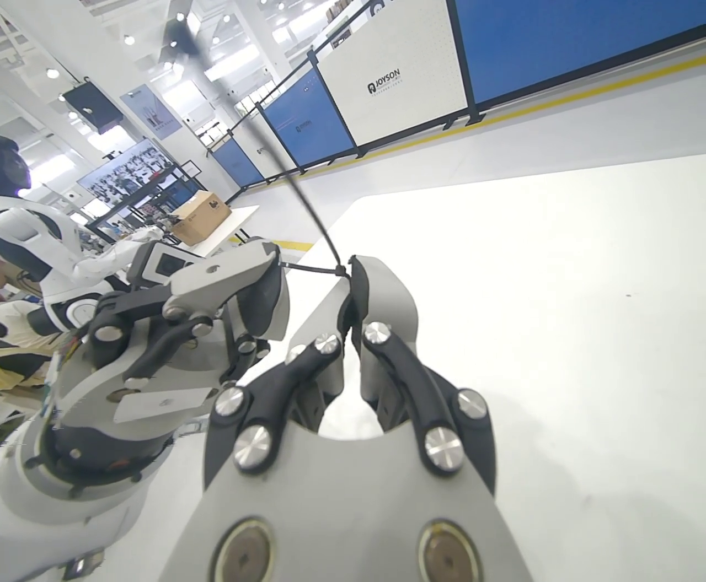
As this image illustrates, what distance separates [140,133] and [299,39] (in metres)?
2.956

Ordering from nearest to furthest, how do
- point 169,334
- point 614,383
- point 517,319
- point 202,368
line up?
point 169,334, point 202,368, point 614,383, point 517,319

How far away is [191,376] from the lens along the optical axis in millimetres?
133

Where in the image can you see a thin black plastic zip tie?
(341, 271)

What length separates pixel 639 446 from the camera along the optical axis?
17.6 cm

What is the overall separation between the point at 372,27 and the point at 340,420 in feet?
9.164

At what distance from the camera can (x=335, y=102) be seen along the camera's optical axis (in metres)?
2.685

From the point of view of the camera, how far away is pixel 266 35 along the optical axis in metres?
4.071

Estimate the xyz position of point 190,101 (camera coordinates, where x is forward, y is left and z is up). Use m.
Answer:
(4.298, 3.133, 3.009)

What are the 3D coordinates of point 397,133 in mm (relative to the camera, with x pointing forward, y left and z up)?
(2640, -300, 1510)

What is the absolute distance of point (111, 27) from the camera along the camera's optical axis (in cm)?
323.3

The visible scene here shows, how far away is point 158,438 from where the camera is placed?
0.150 m

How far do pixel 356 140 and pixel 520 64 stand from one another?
5.642 ft

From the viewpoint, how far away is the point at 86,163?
3443mm

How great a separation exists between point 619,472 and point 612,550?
4.6 centimetres

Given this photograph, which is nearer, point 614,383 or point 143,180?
point 614,383

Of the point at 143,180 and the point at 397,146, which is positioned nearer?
the point at 397,146

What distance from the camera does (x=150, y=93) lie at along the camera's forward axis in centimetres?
344.8
